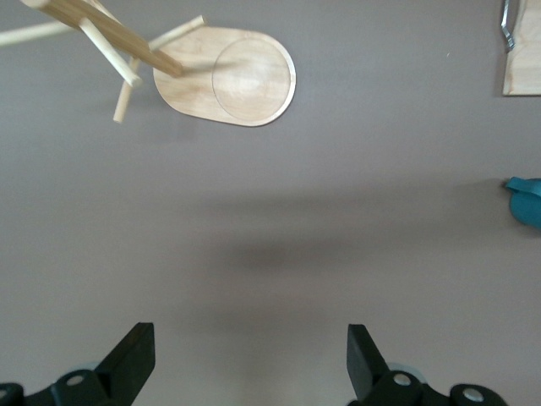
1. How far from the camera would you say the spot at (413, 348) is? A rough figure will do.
About 58 centimeters from the camera.
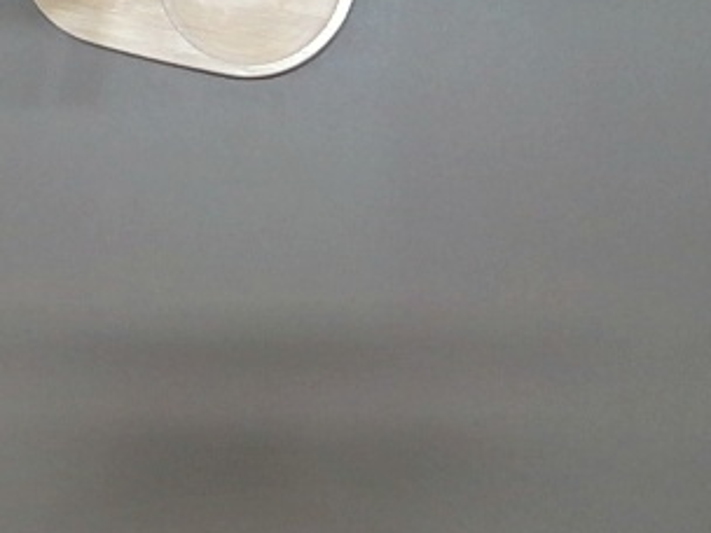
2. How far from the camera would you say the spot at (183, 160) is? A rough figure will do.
About 58 centimeters from the camera.
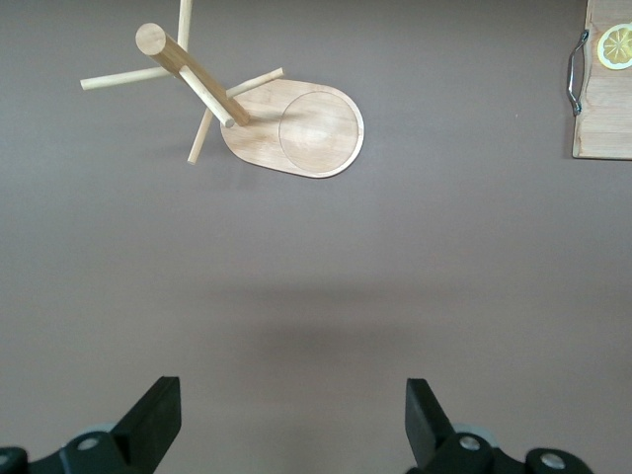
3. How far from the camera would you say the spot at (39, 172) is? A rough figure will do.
About 61 centimeters from the camera.
